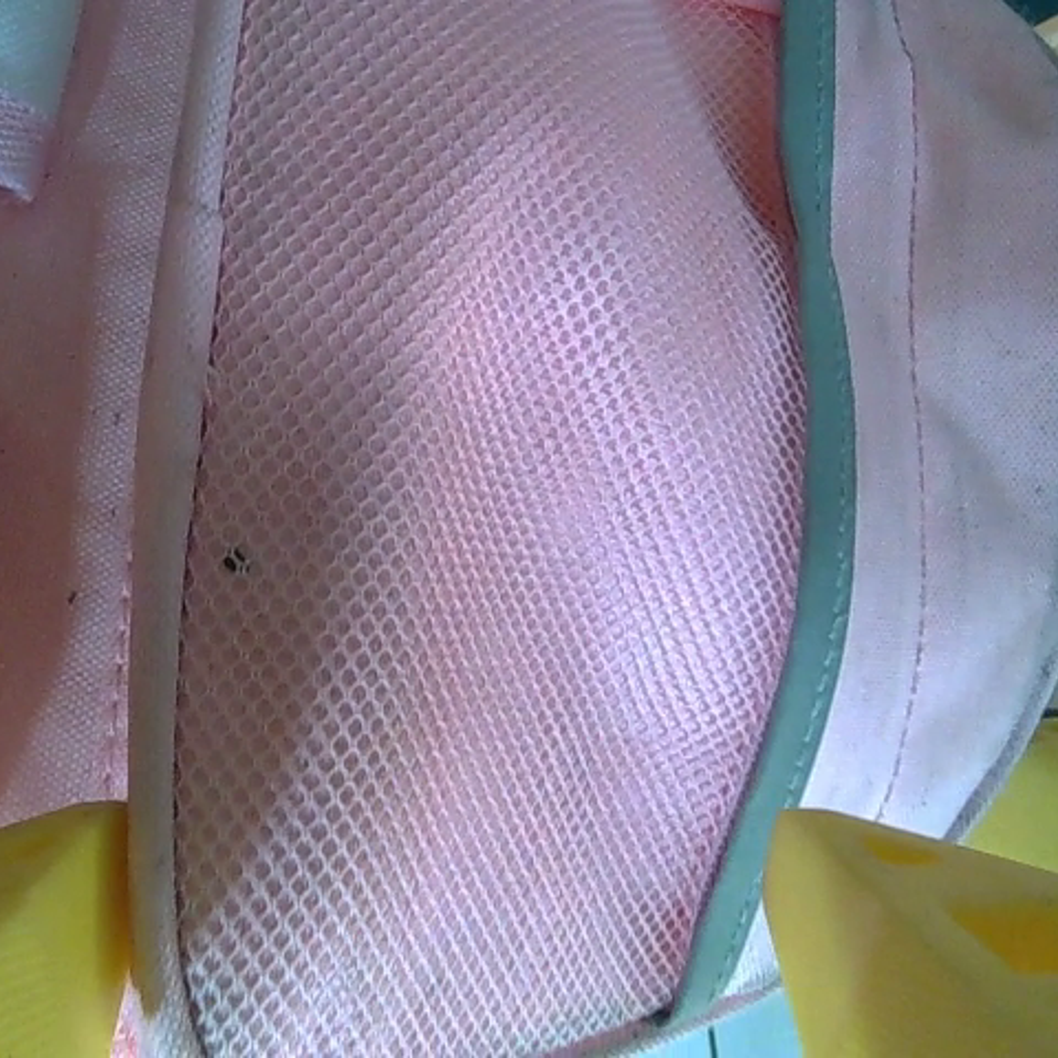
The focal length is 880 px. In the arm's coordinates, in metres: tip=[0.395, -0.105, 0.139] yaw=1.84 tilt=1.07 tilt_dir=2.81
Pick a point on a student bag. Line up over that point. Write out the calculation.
Student bag: pixel (490, 441)
Where the gripper would land: (441, 851)
Gap right in the image: about -0.004 m
Gap up in the image: about 0.045 m
Image right, in the arm's axes = (cos(yaw), sin(yaw)) = (cos(1.84), sin(1.84)) = (-0.266, 0.964)
Image up, in the arm's axes = (-sin(yaw), cos(yaw)) = (-0.964, -0.266)
Move = gap right * image right + gap up * image up = -0.004 * (-0.266, 0.964) + 0.045 * (-0.964, -0.266) = (-0.042, -0.016) m
Goal = tip + move = (0.395, -0.105) + (-0.042, -0.016) = (0.353, -0.121) m
Length of the move = sqrt((-0.042)^2 + (-0.016)^2) = 0.045 m
Lined up to begin with (within 0.02 m)? 0.045 >= 0.02, so no
